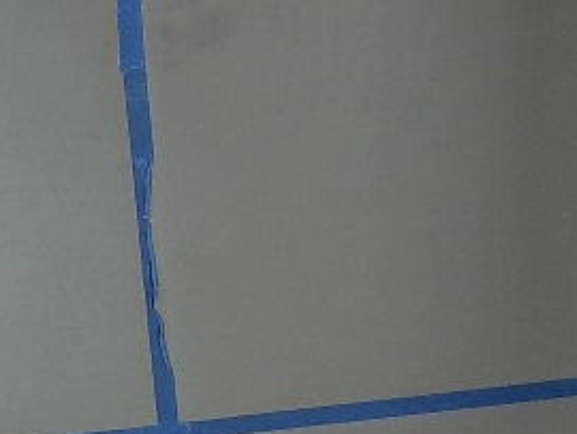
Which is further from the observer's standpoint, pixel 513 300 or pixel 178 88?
pixel 513 300

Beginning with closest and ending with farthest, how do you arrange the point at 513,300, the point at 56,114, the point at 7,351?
the point at 56,114
the point at 7,351
the point at 513,300

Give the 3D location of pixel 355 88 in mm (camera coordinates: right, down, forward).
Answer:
(29, -56, 438)

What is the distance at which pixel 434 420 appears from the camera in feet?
1.65

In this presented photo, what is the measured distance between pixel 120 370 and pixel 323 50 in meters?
0.17

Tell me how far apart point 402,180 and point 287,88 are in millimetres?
69

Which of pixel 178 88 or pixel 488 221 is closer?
pixel 178 88

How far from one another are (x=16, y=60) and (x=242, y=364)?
0.18 m

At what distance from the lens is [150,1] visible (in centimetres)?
40.8

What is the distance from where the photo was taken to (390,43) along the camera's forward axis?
43.4cm

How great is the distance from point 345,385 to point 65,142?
0.18m

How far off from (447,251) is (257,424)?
0.401 ft

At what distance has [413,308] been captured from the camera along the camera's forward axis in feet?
1.58

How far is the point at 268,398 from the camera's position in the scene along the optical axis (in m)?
0.48

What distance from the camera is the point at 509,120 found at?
457 millimetres

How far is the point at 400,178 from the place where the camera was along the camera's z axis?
457 mm

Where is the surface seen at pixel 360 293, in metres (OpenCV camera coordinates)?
(0.032, 0.035, 0.473)

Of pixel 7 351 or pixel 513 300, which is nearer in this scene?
pixel 7 351

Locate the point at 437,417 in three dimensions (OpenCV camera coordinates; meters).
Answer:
(0.071, 0.097, 0.503)

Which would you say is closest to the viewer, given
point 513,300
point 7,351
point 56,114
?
point 56,114

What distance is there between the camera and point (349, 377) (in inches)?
19.18

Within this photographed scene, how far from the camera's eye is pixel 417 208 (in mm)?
463

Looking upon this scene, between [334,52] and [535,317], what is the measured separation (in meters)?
0.16
